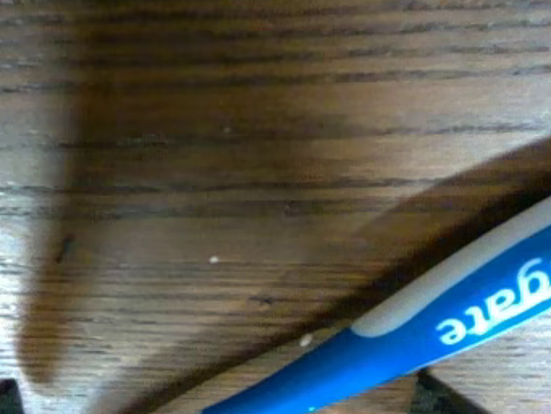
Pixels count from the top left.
The spot at (230, 340) and the spot at (346, 109): which one is nearer to the camera?
The spot at (346, 109)

Estimate depth: the spot at (514, 409).
Approx. 0.101 meters

please estimate depth for the spot at (62, 266)
Approx. 0.079 meters

How far does the spot at (414, 296) sit from the spot at (514, 409)?
Approx. 0.044 meters

